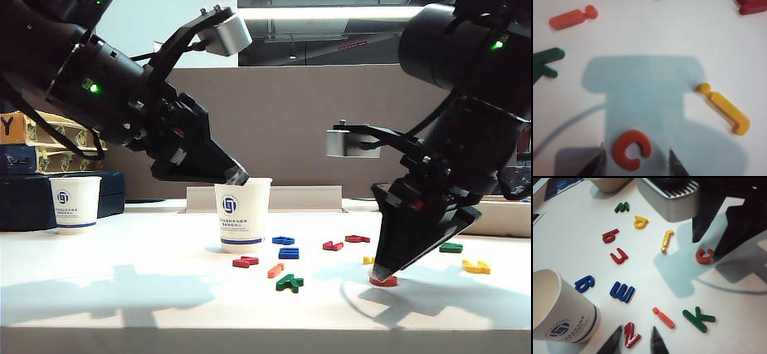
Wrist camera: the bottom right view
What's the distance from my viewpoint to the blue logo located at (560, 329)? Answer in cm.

Maybe 16.5 centimeters.

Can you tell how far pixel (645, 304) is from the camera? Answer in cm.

About 21.4 centimeters from the camera.

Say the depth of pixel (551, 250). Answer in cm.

I'd estimate 34.7 centimeters.

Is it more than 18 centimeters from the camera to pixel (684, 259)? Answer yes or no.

Yes.

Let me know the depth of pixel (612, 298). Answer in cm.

Maybe 23.6 centimeters.

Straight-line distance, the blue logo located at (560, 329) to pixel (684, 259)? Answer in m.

Around 0.168 meters, point to point.

